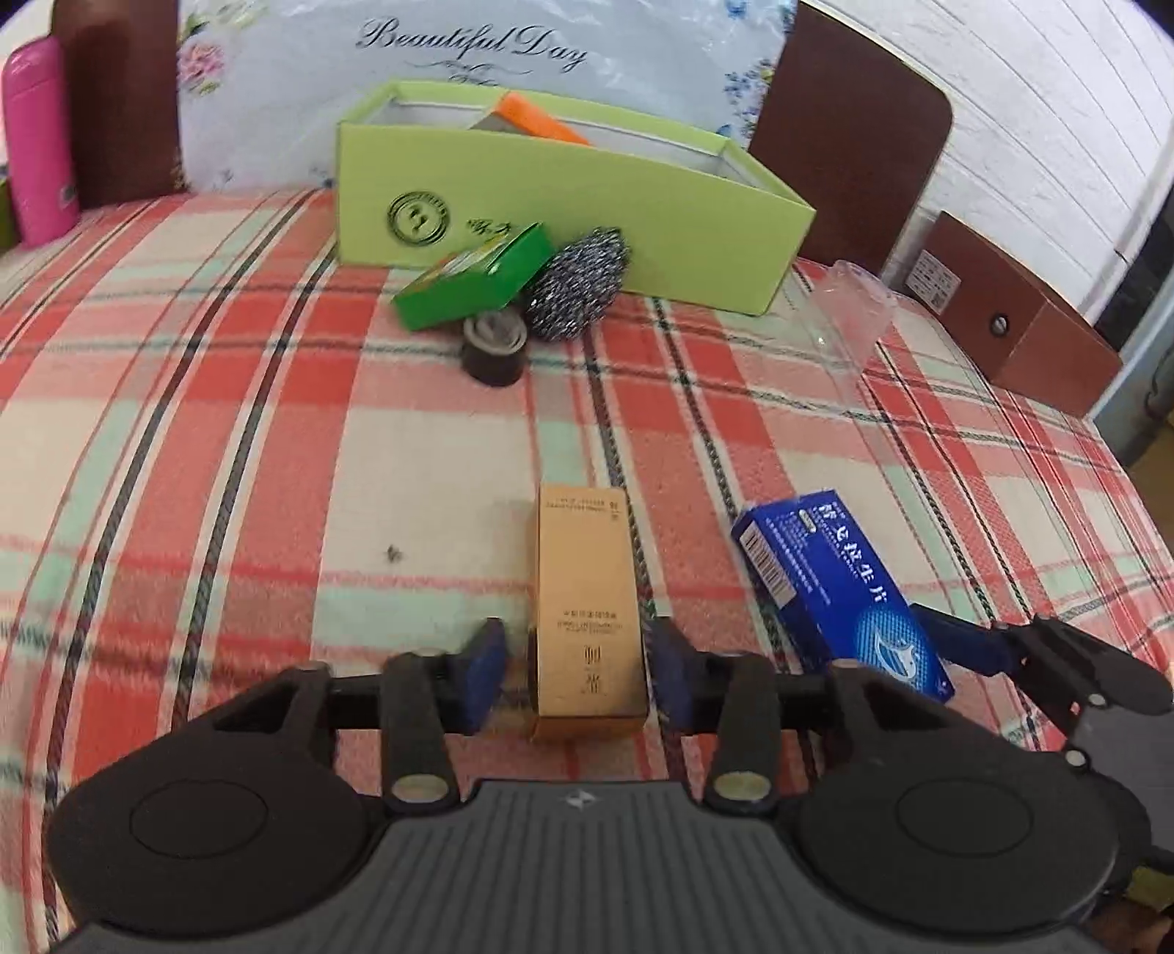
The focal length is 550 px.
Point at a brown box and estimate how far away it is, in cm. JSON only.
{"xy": [588, 687], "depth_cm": 13.8}
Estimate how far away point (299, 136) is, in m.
0.319
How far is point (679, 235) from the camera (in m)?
0.286
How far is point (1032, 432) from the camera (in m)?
0.395
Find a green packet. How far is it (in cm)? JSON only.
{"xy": [486, 276], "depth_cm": 21.5}
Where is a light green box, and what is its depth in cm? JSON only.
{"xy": [711, 223], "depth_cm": 27.9}
